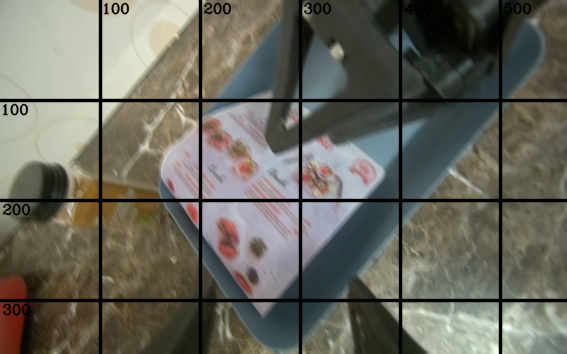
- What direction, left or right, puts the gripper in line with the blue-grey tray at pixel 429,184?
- Right.
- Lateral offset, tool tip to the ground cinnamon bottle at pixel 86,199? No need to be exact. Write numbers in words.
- Six inches to the left.
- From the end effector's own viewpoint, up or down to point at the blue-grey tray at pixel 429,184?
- Up.
